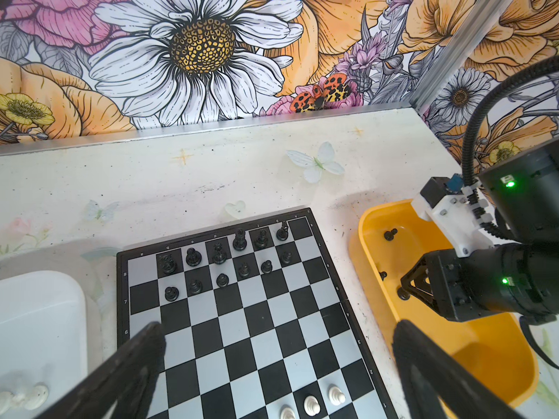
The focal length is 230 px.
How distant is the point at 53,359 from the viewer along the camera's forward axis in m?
0.26

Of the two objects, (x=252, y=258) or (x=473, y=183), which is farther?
(x=252, y=258)

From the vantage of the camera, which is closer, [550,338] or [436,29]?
[550,338]

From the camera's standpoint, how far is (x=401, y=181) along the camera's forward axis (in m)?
0.48

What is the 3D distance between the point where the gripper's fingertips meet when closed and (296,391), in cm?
23.0

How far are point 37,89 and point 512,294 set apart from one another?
628mm

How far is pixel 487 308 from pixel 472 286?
0.02 metres

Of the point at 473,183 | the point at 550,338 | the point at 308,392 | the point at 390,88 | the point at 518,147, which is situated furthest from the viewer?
the point at 390,88

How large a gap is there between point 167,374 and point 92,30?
0.42 m

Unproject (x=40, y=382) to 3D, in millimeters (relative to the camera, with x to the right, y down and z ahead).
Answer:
(-248, 169, 253)

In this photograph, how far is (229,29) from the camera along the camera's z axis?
1.195 feet

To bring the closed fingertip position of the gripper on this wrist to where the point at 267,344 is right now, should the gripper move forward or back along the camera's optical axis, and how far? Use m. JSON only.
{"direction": "forward", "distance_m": 0.195}

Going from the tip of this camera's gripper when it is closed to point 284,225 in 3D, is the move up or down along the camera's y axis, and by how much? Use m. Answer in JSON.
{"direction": "up", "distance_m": 0.027}

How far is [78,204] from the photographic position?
1.155ft

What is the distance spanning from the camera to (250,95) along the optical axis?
0.48 meters

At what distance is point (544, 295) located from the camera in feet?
0.61

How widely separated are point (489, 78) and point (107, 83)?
756 millimetres

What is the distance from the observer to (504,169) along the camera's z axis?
0.602ft

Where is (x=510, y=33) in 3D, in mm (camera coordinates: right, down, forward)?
(466, -331, 460)

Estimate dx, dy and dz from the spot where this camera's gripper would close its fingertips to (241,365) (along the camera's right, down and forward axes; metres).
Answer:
(-0.044, 0.119, 0.181)

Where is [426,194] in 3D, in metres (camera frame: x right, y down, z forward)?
(0.186, -0.018, 0.296)

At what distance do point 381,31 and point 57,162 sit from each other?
2.036 feet

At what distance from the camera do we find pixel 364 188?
457 mm

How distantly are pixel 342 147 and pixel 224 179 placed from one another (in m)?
0.26

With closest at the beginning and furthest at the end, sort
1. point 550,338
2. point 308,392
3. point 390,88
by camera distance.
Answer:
point 308,392 < point 550,338 < point 390,88

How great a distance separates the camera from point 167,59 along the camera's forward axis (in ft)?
1.22

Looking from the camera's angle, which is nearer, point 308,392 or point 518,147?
point 308,392
